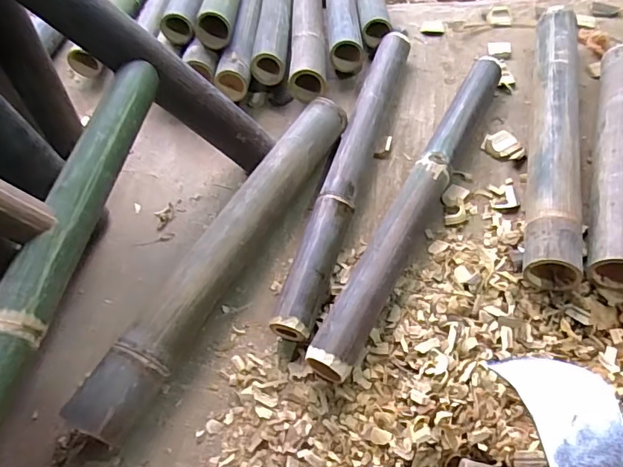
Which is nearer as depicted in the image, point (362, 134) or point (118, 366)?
point (118, 366)

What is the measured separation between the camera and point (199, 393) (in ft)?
2.158

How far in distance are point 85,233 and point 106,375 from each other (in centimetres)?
17.3

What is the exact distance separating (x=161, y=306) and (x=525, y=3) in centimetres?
95.8

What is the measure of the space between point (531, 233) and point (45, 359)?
697 millimetres

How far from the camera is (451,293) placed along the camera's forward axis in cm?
66.2

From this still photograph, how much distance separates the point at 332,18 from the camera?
3.083 ft

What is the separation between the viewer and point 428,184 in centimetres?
72.0

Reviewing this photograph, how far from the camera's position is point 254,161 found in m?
0.801

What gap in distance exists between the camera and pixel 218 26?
881mm

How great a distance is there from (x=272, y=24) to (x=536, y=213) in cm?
62.0

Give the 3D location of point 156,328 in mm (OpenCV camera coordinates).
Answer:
(-193, 119, 632)

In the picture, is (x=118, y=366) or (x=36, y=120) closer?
(x=118, y=366)

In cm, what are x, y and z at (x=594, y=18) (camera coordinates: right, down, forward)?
(58.5, -44.5, 96.7)

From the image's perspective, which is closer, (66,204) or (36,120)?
(66,204)

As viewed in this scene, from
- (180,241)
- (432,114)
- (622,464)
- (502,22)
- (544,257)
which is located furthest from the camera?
(502,22)

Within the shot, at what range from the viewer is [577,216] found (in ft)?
2.108

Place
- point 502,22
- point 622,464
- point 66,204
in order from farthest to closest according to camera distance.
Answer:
point 502,22
point 66,204
point 622,464

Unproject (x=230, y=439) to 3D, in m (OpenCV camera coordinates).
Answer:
(-0.100, 0.258, 0.621)

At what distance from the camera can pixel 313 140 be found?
2.583 ft

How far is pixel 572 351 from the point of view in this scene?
0.602 meters

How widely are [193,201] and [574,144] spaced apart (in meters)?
0.607

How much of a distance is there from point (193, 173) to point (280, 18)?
0.374m
